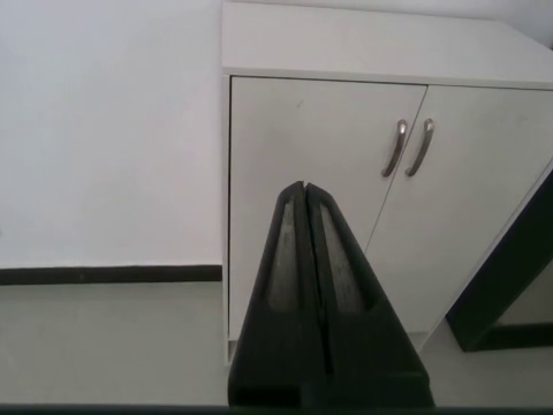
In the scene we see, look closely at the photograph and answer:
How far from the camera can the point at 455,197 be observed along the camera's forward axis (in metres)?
0.56

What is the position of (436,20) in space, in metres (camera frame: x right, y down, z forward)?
(0.253, -0.298, 0.602)

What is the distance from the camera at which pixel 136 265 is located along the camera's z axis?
95.1 centimetres

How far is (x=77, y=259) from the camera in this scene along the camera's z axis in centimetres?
91.7

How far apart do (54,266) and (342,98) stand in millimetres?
843

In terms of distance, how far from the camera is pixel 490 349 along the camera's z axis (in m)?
0.96

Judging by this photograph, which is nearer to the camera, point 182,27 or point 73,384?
point 182,27

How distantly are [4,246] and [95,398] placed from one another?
410 mm

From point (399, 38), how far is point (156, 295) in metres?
0.80

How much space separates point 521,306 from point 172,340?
78.7cm

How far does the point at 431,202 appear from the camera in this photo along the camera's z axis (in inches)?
21.92

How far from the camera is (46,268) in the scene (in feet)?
3.00

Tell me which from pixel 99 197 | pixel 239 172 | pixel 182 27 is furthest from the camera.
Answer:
pixel 99 197

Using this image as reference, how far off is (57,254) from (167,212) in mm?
304

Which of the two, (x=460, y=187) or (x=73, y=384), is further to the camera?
(x=73, y=384)

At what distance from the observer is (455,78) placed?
0.43 metres

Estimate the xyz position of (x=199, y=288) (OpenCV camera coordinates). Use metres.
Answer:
(-0.203, 0.213, 0.990)

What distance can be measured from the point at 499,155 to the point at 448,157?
0.242 feet

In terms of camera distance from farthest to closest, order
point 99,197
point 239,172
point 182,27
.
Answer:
1. point 99,197
2. point 182,27
3. point 239,172

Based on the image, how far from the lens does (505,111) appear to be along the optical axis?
1.526 ft

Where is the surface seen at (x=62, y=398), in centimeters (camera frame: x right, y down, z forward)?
(-43.3, 38.6, 75.1)

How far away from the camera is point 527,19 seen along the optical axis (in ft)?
2.16

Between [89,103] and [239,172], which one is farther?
[89,103]
